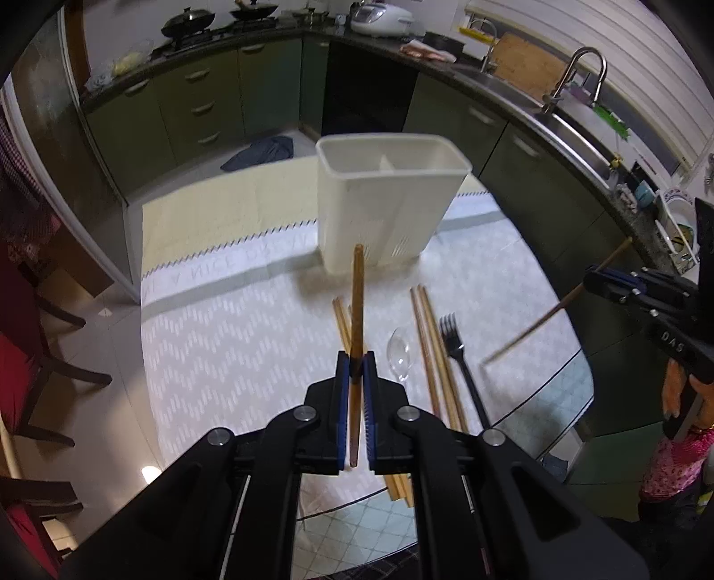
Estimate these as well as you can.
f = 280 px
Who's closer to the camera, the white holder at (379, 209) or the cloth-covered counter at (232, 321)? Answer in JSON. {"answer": "white holder"}
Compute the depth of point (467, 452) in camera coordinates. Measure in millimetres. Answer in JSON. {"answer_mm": 61}
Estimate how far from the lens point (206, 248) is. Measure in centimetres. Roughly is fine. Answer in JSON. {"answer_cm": 34}
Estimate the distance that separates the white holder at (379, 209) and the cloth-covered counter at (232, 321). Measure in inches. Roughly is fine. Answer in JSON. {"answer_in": 8}
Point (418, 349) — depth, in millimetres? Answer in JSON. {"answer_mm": 310}
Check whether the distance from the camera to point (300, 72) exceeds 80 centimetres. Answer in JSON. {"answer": true}
